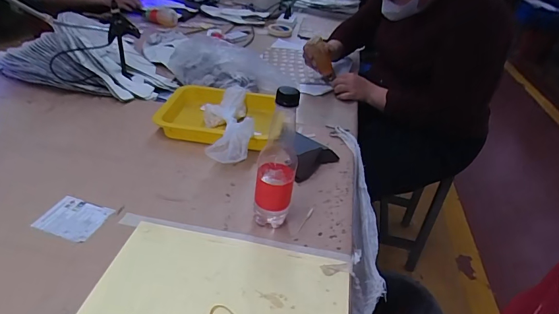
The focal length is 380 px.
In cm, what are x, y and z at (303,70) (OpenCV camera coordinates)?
(7.9, -28.5, 124.5)

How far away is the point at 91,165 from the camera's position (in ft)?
2.152

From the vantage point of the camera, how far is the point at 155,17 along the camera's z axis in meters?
1.443

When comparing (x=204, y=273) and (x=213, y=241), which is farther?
(x=213, y=241)

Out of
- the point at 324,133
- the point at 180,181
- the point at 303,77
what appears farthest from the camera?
the point at 303,77

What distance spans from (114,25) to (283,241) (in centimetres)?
61.8

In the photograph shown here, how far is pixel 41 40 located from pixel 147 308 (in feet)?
2.435

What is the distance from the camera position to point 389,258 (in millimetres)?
1543

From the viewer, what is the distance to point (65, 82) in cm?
83.9

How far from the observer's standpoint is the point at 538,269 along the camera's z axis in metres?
2.185

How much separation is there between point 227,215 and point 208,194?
2.19 inches

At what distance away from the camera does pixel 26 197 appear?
0.577 meters

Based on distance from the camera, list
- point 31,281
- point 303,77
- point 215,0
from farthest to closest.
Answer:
point 215,0
point 303,77
point 31,281

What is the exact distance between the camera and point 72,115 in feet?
2.522

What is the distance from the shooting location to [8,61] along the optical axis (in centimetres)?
86.9

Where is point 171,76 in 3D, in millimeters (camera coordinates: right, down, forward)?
(-291, -217, 1015)

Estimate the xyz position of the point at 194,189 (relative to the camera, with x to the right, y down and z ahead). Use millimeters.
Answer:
(-141, 54, 628)

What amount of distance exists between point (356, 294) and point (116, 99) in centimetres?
64.6

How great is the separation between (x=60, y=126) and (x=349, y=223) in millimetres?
576

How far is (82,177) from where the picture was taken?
2.037ft

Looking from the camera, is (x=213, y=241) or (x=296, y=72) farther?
(x=296, y=72)

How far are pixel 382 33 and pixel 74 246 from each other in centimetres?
95.6

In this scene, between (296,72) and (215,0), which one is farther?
(215,0)
